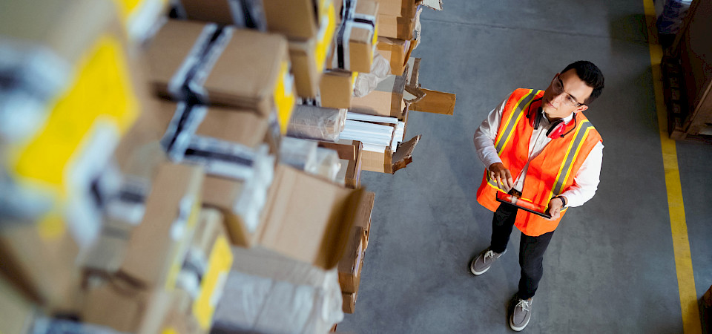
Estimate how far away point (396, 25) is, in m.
3.152
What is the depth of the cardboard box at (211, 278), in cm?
124.6
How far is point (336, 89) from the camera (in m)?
2.039
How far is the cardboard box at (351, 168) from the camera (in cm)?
284.2
